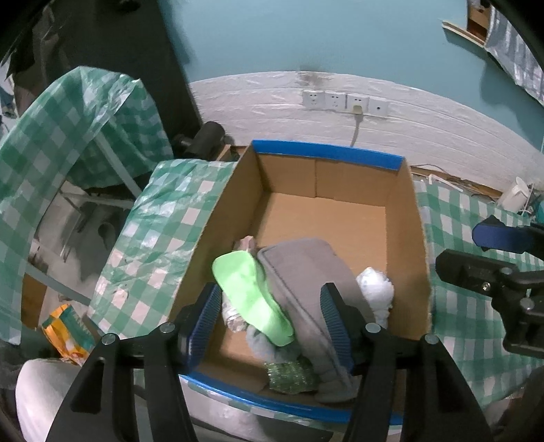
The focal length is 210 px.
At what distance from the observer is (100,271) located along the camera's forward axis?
75.3 cm

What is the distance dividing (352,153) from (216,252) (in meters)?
0.217

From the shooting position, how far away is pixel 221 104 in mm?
823

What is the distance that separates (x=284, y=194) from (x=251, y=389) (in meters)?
0.302

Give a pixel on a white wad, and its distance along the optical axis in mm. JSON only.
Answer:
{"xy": [376, 289], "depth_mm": 215}

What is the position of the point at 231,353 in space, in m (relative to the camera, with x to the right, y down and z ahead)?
(-0.051, 0.167, 0.228)

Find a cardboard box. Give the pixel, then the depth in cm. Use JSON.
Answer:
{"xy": [405, 205], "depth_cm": 23.1}

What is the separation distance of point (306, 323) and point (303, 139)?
0.851m

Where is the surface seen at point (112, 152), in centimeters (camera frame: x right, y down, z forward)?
(-38.9, -17.3, 39.3)

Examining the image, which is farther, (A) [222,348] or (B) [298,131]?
(B) [298,131]

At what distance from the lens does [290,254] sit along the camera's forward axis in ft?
0.842

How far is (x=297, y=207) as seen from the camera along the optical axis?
352mm

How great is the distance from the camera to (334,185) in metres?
0.322

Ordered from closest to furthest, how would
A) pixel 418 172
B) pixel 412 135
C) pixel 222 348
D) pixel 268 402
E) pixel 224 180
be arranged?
pixel 268 402 < pixel 222 348 < pixel 224 180 < pixel 412 135 < pixel 418 172

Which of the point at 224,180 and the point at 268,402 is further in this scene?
the point at 224,180

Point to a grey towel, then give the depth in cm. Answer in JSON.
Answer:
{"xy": [305, 273], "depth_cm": 23.4}

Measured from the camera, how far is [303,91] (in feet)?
2.302

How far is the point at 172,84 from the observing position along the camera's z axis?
0.663 metres

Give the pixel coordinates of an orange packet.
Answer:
[65, 330]

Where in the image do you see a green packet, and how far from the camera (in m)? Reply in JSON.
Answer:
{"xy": [252, 295], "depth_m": 0.221}

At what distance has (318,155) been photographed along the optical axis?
0.930ft

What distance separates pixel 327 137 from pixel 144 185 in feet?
2.411
